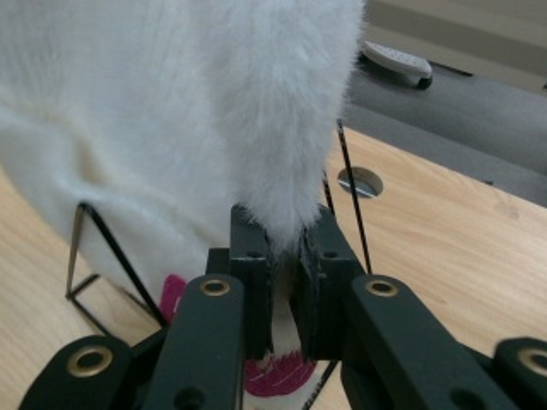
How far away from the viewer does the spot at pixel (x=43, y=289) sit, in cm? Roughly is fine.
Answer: 28 centimeters
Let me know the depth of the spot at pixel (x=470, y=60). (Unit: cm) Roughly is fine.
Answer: 121 centimeters
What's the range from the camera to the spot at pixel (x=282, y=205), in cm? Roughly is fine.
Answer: 9 centimeters
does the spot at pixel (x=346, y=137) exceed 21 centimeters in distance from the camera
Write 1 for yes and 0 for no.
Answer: 1
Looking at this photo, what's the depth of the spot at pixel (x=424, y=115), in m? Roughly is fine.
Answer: 1.62 meters
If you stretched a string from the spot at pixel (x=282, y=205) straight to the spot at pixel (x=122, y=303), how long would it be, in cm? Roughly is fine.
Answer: 24 centimeters
